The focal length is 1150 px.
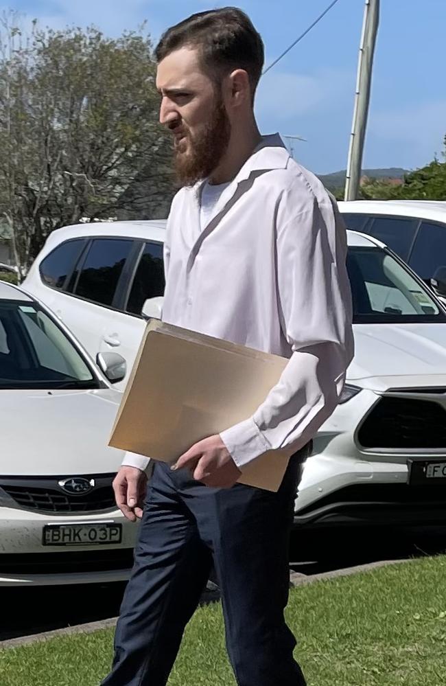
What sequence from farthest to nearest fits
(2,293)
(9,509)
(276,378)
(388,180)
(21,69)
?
1. (388,180)
2. (21,69)
3. (2,293)
4. (9,509)
5. (276,378)

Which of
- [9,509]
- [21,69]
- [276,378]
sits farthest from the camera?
[21,69]

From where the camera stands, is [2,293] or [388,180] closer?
[2,293]

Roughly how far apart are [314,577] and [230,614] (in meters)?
3.56

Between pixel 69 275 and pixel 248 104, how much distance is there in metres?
6.83

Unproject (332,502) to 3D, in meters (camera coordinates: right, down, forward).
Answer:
(0.59, 0.86, 6.24)

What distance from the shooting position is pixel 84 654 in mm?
4504

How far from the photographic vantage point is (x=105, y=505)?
538 cm

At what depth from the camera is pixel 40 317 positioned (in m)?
7.16

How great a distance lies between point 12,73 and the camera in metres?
40.9

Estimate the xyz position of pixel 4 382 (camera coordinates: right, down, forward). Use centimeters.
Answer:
(-119, 22, 628)

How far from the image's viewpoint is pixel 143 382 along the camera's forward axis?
99.3 inches

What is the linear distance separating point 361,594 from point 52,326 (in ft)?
9.02

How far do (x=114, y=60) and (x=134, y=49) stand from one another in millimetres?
1082

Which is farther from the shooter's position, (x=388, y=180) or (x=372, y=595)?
(x=388, y=180)

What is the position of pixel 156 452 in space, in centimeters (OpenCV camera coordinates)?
(-15, 25, 257)

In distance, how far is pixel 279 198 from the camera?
2578 mm

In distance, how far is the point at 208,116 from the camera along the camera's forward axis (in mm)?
2656

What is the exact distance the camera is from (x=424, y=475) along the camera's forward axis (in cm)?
625

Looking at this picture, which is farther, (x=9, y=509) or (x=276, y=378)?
(x=9, y=509)

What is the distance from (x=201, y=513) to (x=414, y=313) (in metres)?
5.52

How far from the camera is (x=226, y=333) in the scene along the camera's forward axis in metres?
2.64

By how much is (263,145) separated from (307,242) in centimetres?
36
